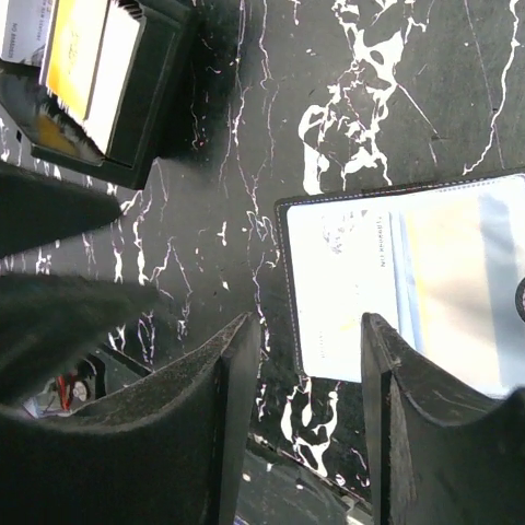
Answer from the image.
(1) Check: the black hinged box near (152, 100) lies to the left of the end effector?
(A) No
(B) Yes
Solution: B
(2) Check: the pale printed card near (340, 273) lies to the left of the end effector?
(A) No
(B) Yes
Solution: A
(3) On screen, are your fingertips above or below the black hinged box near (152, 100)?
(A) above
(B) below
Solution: B
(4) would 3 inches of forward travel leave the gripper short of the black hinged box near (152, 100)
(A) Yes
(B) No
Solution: A
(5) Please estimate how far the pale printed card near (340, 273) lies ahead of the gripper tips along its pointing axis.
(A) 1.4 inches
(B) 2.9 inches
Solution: B
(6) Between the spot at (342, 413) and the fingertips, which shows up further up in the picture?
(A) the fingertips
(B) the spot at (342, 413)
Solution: A
